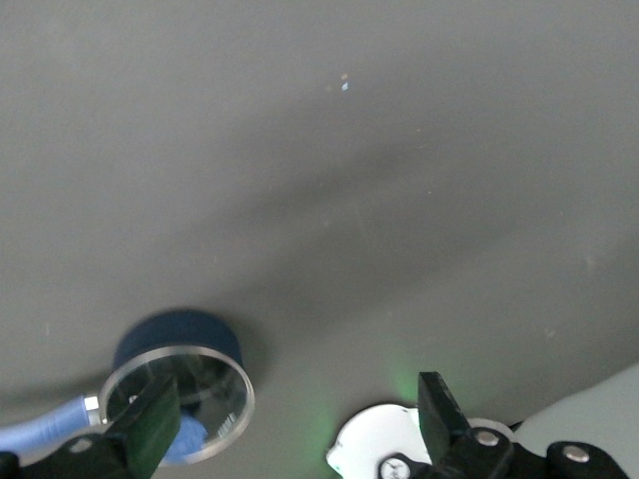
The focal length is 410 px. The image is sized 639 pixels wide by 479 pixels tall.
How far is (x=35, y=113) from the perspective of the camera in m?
0.395

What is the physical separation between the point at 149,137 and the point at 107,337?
0.833 ft

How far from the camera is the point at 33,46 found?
0.375 metres

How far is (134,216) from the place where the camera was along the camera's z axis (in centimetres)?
45.7

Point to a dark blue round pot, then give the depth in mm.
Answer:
(173, 341), 467 mm

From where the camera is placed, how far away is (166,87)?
416 mm

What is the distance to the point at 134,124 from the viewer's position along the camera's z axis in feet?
1.384

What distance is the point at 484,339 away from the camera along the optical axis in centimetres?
69.2

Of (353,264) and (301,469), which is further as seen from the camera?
(301,469)

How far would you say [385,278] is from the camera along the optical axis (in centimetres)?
58.4

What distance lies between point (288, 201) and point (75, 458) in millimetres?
413

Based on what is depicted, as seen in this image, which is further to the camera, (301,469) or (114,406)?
(301,469)

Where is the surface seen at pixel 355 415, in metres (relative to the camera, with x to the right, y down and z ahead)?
(0.060, 0.295, 0.681)

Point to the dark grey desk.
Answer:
[333, 185]

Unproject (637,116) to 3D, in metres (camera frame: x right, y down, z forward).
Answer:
(0.466, -0.181, 0.592)

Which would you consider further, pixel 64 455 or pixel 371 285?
pixel 371 285

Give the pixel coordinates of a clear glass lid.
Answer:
[218,393]

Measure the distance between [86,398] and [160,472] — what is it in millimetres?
232

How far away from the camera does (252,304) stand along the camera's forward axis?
1.785 ft

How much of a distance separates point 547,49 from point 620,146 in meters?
0.215
